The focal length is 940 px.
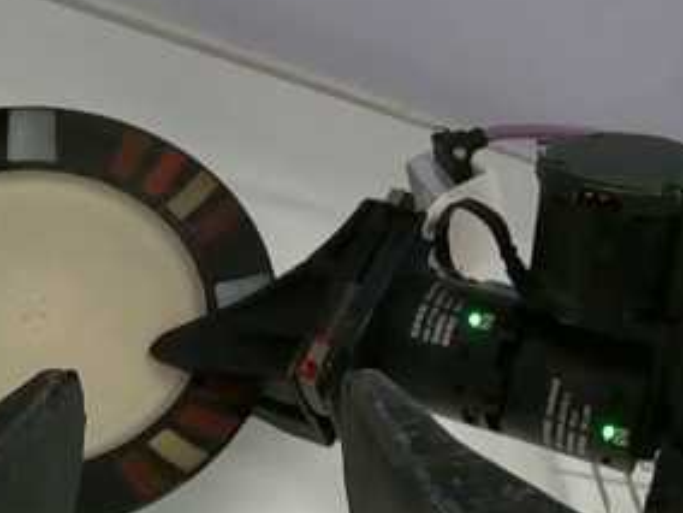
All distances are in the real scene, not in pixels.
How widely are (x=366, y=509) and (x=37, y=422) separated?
0.143 ft

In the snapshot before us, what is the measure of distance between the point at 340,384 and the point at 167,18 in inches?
18.53

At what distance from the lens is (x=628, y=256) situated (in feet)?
1.05

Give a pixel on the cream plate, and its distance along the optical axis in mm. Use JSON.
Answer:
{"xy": [10, 307], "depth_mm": 418}

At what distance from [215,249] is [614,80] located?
0.52m

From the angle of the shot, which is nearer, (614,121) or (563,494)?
(563,494)

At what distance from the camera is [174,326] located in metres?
0.43

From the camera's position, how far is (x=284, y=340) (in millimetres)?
393

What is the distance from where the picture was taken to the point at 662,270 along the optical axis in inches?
12.65

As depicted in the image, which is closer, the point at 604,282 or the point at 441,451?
the point at 441,451

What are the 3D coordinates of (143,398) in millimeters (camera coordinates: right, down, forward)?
(-87, 62, 407)

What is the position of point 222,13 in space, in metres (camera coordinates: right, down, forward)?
(-0.096, -0.193, 0.748)

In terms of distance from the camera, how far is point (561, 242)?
0.33 metres

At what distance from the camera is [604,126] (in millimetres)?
888

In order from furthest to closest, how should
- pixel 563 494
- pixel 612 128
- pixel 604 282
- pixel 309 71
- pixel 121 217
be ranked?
pixel 612 128
pixel 309 71
pixel 563 494
pixel 121 217
pixel 604 282

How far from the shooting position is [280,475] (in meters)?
0.50

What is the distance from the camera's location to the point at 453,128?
34.26 inches

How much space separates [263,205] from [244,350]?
0.25 meters
